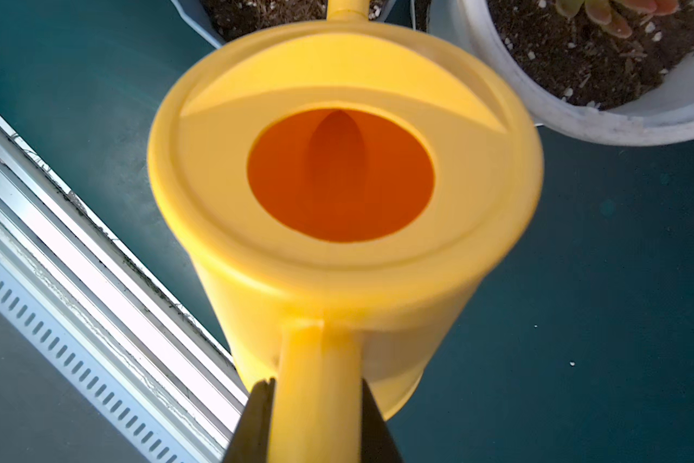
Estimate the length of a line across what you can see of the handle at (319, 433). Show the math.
Physical span ≈ 1.4 cm
Edges: (270, 432), (360, 435)
Span in the image = √((360 − 270)² + (435 − 432)²) = 90 px
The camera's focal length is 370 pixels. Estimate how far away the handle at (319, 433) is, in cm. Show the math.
Distance from the camera = focal length × physical span / span in the image = 370 × 1.4 / 90 = 5.8 cm
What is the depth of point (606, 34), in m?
0.21
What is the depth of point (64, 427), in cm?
39.1
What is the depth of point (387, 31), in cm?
10.0
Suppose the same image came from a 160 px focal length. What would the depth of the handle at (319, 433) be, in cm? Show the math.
Distance from the camera = focal length × physical span / span in the image = 160 × 1.4 / 90 = 2.5 cm
